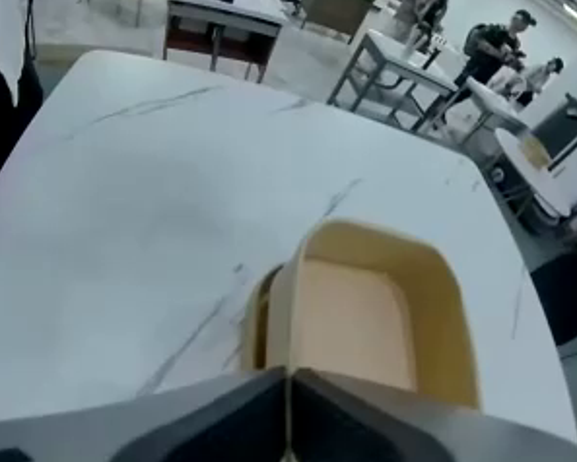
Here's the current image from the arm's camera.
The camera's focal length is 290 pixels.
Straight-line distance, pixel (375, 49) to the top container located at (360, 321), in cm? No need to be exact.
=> roughly 206 cm
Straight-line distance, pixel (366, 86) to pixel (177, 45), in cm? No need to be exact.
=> roughly 124 cm
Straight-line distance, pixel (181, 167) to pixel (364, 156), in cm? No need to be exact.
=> roughly 25 cm
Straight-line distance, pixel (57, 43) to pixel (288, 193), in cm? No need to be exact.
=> roughly 247 cm
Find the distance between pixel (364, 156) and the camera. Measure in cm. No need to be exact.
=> roughly 40 cm
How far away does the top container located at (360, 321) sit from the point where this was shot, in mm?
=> roughly 169 mm
